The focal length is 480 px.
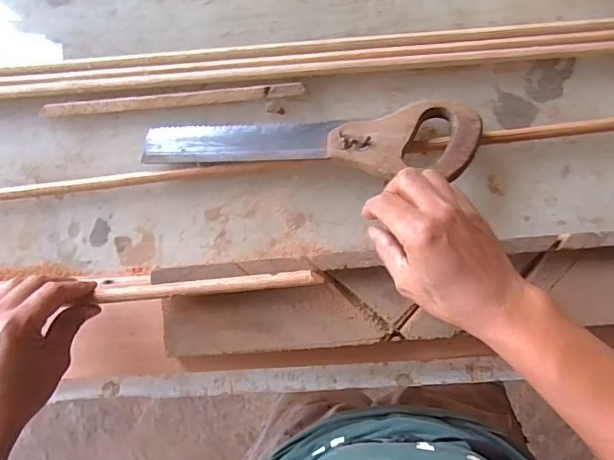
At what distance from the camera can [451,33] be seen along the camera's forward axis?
1.649 feet

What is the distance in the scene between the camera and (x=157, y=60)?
52.9 cm

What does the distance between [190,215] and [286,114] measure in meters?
0.157

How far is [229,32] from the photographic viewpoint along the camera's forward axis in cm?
54.6

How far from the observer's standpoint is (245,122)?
0.532 metres

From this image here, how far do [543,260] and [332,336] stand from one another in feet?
0.717

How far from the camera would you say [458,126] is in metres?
0.477

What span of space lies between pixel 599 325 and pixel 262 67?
0.428 metres

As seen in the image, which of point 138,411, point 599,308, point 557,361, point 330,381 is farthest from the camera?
point 138,411

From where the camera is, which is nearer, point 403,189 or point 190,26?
point 403,189

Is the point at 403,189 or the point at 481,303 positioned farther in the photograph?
the point at 403,189

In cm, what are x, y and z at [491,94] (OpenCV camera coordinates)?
(20.7, -15.2, 52.2)

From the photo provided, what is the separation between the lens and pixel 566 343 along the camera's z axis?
1.109 ft

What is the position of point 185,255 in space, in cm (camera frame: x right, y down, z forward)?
(-13.5, 2.8, 54.6)

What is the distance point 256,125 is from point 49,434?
1.348 meters

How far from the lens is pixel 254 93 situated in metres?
0.519

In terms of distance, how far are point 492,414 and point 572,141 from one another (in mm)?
337

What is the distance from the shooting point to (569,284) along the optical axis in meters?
0.451

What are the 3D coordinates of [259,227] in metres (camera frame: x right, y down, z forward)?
(-0.052, -0.003, 0.540)

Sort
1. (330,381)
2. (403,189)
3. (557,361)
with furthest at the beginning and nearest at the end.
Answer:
1. (330,381)
2. (403,189)
3. (557,361)

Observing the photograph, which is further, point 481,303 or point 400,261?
point 400,261

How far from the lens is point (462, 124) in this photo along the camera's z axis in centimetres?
47.5

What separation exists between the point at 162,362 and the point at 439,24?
48.6cm
